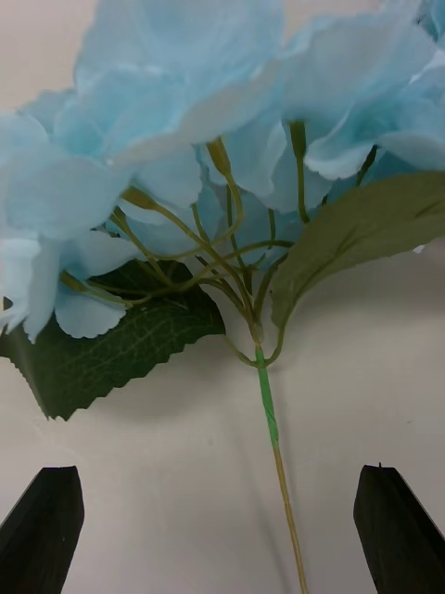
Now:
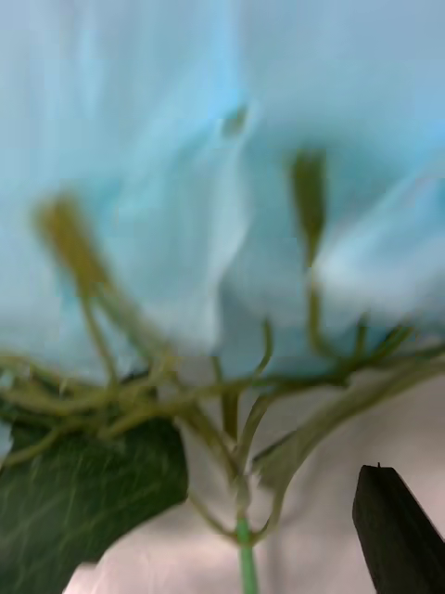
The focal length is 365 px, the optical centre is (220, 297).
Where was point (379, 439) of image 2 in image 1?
[339, 310]
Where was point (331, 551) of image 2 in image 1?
[313, 384]
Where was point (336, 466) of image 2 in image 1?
[314, 330]
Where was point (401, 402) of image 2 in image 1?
[352, 286]
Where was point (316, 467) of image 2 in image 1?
[301, 331]
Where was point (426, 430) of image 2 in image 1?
[368, 302]
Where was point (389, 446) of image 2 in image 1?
[346, 315]
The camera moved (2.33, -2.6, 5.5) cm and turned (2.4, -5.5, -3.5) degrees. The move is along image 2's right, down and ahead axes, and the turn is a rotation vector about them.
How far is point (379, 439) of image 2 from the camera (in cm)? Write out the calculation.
In image 1: (339, 310)
Lens distortion: small
Without the rotation = (339, 310) rotated by (-2.4, 5.5, 3.5) degrees = (378, 335)
Disparity in y = 335 - 439 = -104 px
Pixels from centre = 335 - 297 = 38 px
Depth = (focal length * move down - pixels from centre * move ahead) / disparity = (365 * (-2.6) - 38 * 5.5) / (-104) = (-949 - 209) / (-104) = -1158 / (-104) = 11.1 cm
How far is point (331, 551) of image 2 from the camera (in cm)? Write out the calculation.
In image 1: (313, 384)
Lens distortion: too large to triangulate
Estimated depth ~ 10.9 cm
